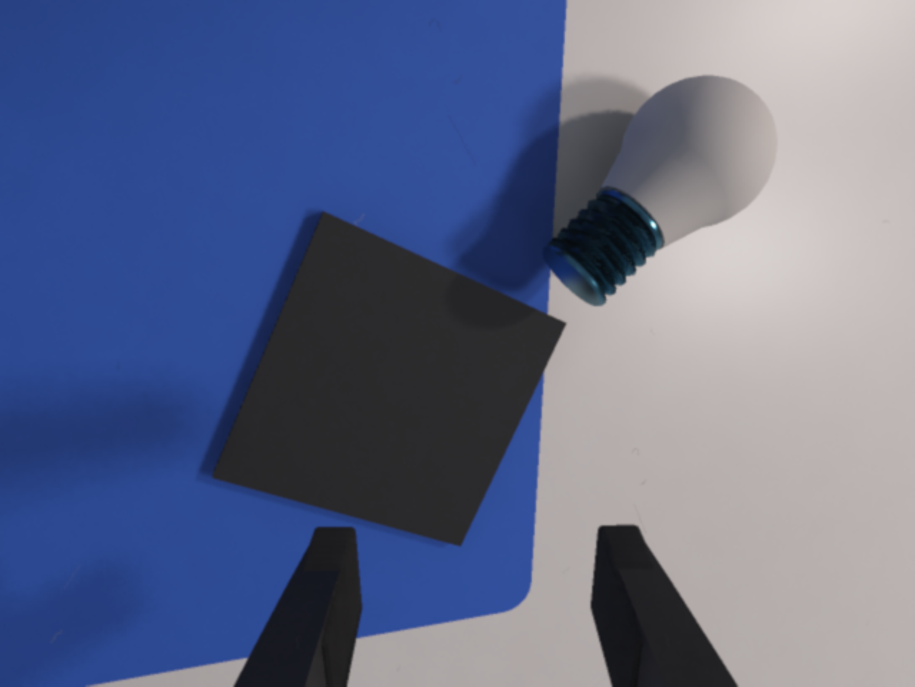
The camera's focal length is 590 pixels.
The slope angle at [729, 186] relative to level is 27 degrees.
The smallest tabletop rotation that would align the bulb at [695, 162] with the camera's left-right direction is 42 degrees.
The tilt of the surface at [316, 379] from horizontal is 0 degrees.
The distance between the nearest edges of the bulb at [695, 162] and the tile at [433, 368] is 1.2 cm.
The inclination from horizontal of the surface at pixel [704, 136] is 33 degrees.
